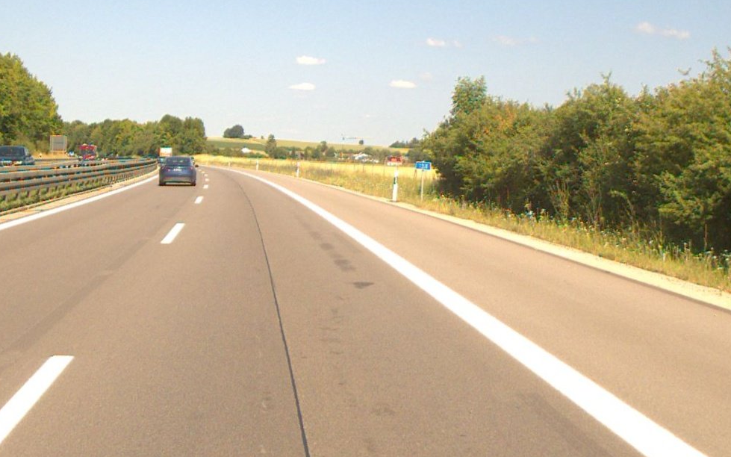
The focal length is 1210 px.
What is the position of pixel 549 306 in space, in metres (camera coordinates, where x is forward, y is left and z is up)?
(12.76, -1.90, -0.76)

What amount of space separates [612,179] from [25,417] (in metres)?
22.4

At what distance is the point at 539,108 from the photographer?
126ft

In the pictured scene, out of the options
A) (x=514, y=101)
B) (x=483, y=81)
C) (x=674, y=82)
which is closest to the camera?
(x=674, y=82)

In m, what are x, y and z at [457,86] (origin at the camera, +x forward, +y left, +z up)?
(47.02, -3.56, 5.27)

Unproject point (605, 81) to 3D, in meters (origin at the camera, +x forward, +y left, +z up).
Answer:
(31.38, -6.16, 3.63)

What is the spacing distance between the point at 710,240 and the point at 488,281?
24.3ft

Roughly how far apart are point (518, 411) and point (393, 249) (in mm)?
12529

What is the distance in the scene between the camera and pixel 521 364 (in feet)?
30.3

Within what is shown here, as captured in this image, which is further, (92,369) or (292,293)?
(292,293)

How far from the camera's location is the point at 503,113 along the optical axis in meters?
40.9

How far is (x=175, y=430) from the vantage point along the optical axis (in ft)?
22.1

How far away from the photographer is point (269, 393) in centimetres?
788

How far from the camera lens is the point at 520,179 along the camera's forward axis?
33.4 metres

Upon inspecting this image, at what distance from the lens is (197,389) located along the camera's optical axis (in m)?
7.93

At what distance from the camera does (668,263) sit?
729 inches

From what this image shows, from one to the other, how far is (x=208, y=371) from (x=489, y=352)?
2.38 m

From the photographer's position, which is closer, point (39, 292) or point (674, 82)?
point (39, 292)

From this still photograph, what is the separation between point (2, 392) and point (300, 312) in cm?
456

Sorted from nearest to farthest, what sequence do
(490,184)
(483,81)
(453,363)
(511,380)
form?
(511,380) < (453,363) < (490,184) < (483,81)

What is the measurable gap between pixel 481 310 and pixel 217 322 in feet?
9.37

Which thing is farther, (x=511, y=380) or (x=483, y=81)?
(x=483, y=81)

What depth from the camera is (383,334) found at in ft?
34.5
